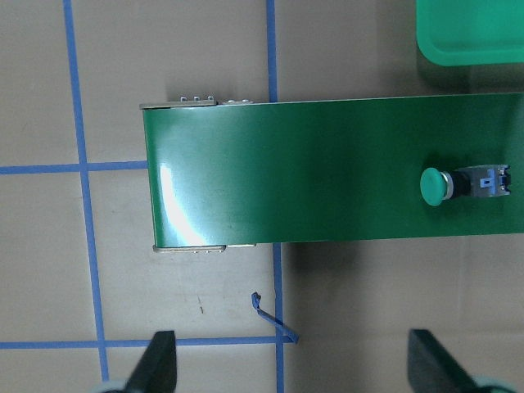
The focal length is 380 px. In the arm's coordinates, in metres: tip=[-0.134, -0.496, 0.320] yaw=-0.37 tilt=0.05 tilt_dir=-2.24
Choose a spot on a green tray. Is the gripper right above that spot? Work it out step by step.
Green tray: at (459, 32)
Where the gripper would land: (278, 216)
Error right in the picture ≈ 0.218 m
Error up in the picture ≈ 0.207 m
Picture right, in the arm's axes = (cos(yaw), sin(yaw)) = (cos(-0.37), sin(-0.37)) = (0.932, -0.362)
Picture up, in the arm's axes = (-sin(yaw), cos(yaw)) = (0.362, 0.932)
Move = error right * picture right + error up * picture up = 0.218 * (0.932, -0.362) + 0.207 * (0.362, 0.932) = (0.278, 0.114) m
Goal = tip + move = (-0.134, -0.496) + (0.278, 0.114) = (0.144, -0.382) m
Length of the move = sqrt(0.278^2 + 0.114^2) = 0.300 m
Lined up (within 0.02 m)? 0.300 >= 0.02, so no
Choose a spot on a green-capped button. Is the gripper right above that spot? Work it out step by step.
Green-capped button: at (434, 186)
Where the gripper would land: (278, 216)
Error right in the picture ≈ 0.155 m
Error up in the picture ≈ 0.034 m
Picture right, in the arm's axes = (cos(yaw), sin(yaw)) = (cos(-0.37), sin(-0.37)) = (0.932, -0.362)
Picture up, in the arm's axes = (-sin(yaw), cos(yaw)) = (0.362, 0.932)
Move = error right * picture right + error up * picture up = 0.155 * (0.932, -0.362) + 0.034 * (0.362, 0.932) = (0.157, -0.024) m
Goal = tip + move = (-0.134, -0.496) + (0.157, -0.024) = (0.023, -0.520) m
Length of the move = sqrt(0.157^2 + (-0.024)^2) = 0.159 m
Lined up (within 0.02 m)? 0.159 >= 0.02, so no
